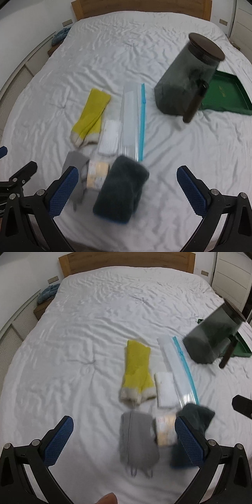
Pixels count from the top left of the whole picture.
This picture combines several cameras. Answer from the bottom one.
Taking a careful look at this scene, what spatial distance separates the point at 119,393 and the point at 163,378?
12.2cm

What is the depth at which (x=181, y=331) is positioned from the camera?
0.421m

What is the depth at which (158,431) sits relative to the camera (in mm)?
237

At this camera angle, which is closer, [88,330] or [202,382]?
[202,382]

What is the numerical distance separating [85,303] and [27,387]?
56.9cm

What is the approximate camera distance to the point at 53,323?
1.670ft

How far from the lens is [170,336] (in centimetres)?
40.4

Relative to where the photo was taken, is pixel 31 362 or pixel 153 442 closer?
pixel 153 442

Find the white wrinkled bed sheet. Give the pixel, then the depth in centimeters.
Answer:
(64, 349), 39.3 centimeters

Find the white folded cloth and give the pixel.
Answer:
(165,390)

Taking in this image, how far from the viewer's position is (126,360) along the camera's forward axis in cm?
35.2

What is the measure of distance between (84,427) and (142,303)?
62.0cm

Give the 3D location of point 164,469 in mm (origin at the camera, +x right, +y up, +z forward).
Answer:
(90, -206, 204)

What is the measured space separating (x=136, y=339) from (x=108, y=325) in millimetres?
135

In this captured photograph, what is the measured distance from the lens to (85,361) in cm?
35.7

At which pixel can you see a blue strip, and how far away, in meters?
(185, 365), 0.329 meters

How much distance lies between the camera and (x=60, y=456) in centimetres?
22.0

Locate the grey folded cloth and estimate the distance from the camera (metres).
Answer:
(135,445), 0.219 metres

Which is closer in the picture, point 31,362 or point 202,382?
point 202,382

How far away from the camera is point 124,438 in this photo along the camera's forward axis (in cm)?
23.8

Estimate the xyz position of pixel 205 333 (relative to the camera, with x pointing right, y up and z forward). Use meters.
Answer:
(0.242, 0.138, 0.287)
